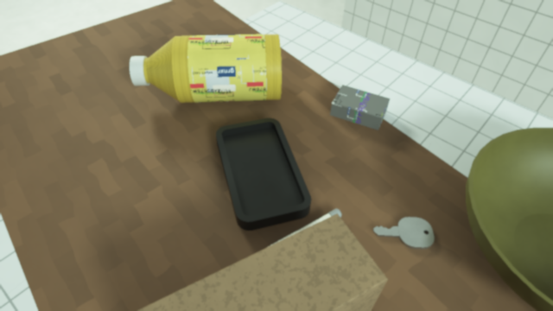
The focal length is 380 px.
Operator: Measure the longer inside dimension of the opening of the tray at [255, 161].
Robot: 10.2 cm
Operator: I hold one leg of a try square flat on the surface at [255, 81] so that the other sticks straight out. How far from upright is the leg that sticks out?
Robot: 78°
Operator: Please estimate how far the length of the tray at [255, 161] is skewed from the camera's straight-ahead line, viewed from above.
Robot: 17°
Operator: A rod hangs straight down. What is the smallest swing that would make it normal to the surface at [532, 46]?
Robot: 90°
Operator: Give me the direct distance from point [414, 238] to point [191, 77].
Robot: 24.8 cm
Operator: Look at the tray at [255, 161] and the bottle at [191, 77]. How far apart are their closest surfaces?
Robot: 2.6 cm
